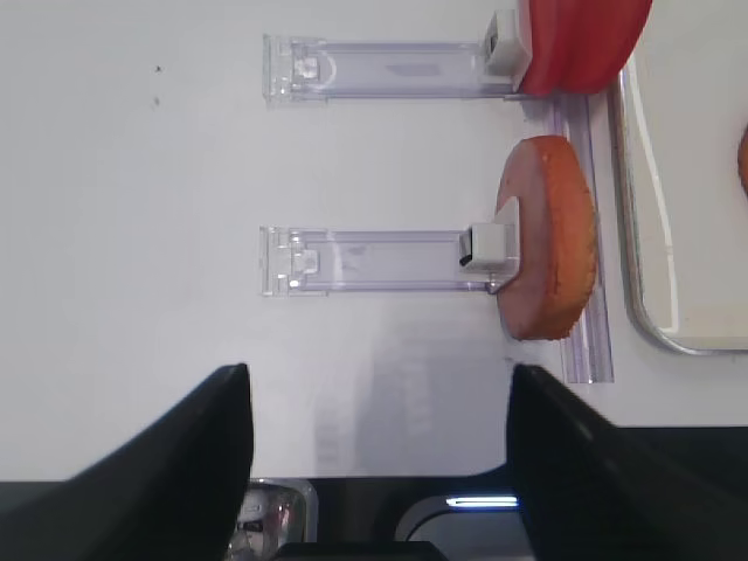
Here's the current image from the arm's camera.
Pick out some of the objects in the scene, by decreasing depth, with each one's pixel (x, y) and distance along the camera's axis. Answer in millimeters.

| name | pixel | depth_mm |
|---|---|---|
| clear plastic rail | [292, 260] | 318 |
| red round object | [607, 33] | 272 |
| red round object | [553, 22] | 272 |
| orange round sponge | [554, 282] | 226 |

